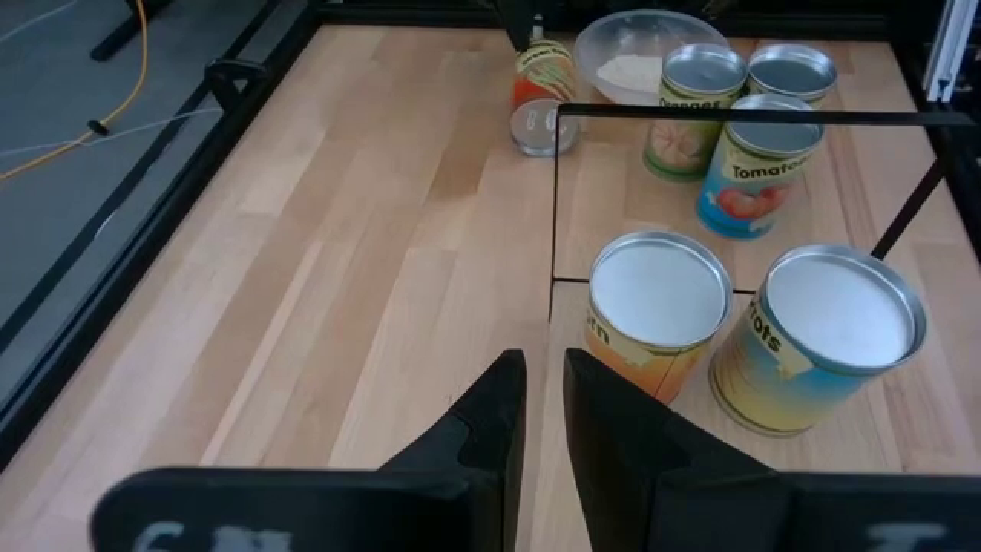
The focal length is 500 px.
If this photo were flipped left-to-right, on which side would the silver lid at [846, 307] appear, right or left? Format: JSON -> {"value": "left"}
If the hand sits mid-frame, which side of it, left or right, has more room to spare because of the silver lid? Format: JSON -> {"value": "left"}
